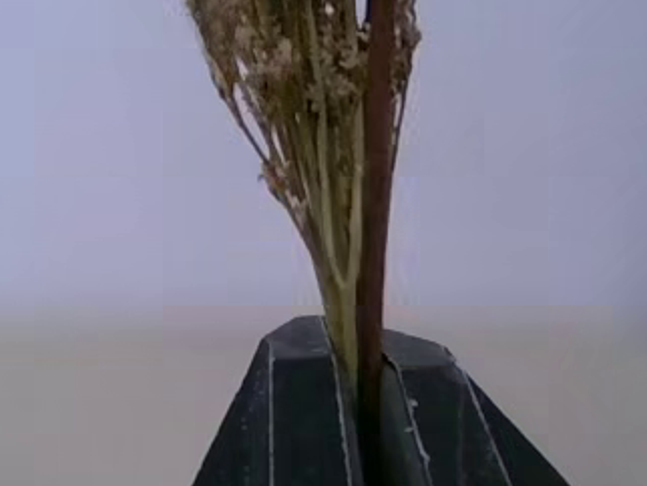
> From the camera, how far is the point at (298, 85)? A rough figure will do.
approximately 9 cm
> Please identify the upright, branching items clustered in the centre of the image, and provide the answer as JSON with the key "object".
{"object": "dried plant stems"}
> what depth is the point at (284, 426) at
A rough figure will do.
approximately 7 cm
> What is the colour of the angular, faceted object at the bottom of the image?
The angular, faceted object is a dark grey, nearly black colour.
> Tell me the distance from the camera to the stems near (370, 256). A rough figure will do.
approximately 9 cm
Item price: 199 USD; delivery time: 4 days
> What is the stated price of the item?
The stated price of the item is 199 USD.
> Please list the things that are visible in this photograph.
The photograph shows a bunch of dried plant stems, a dark faceted object at the bottom, and a plain pale background.
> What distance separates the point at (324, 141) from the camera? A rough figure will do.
approximately 9 cm
